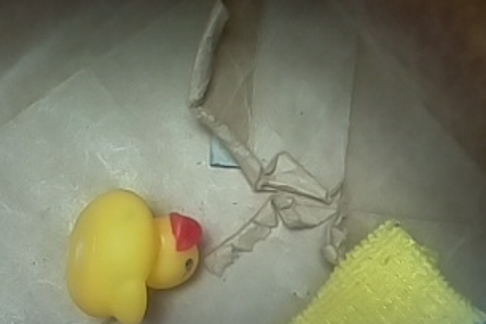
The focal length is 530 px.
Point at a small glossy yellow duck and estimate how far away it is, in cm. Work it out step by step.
Pixel: (128, 249)
Opposite edges: (72, 236), (178, 283)
Span in the image = √((178 − 72)² + (283 − 236)²) = 116 px
Actual span ≈ 2.9 cm
Depth = focal length × actual span ÷ span in the image = 530 × 2.9 ÷ 116 = 13.2 cm
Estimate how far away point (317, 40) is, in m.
0.153
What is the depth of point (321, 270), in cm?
14.6
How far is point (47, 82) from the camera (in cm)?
14.8
